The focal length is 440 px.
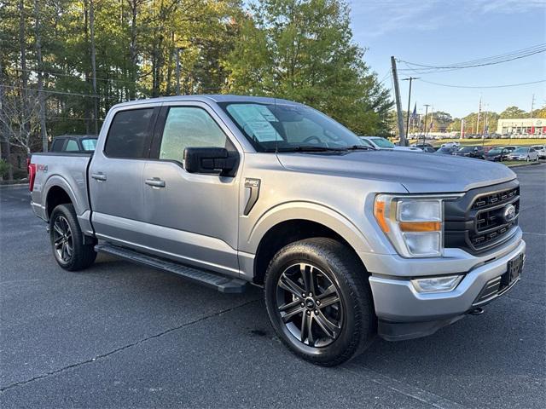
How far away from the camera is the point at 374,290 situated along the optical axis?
8.88ft

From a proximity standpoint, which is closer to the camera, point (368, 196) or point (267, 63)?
point (368, 196)

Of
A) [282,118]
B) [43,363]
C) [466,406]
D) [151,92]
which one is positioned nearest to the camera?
[466,406]

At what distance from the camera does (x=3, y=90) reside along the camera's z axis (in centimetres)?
2331

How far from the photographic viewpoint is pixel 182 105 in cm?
407

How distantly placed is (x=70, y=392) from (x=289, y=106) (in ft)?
9.89

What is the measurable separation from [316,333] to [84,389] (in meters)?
1.55

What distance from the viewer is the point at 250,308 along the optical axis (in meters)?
4.16

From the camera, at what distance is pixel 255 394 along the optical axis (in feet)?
8.94

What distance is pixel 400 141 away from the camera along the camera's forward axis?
24.2 metres

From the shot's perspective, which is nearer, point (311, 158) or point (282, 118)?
point (311, 158)

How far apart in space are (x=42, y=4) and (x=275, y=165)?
28.3 m

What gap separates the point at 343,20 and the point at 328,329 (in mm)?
20615

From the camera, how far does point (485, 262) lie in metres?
2.83

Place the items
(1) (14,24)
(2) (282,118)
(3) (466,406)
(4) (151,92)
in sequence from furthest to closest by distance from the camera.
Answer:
(4) (151,92) → (1) (14,24) → (2) (282,118) → (3) (466,406)

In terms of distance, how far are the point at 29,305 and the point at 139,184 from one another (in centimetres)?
157

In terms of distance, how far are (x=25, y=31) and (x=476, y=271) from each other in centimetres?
2931

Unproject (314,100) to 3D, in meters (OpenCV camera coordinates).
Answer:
(1.82, -4.59, 19.44)

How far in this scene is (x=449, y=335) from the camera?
355 cm

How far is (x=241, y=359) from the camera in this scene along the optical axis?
10.4 feet

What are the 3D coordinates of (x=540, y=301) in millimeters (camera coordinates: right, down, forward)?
(2586, 936, 4281)

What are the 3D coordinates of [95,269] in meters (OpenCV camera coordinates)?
(-2.20, 0.81, 5.47)

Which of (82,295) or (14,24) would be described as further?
(14,24)
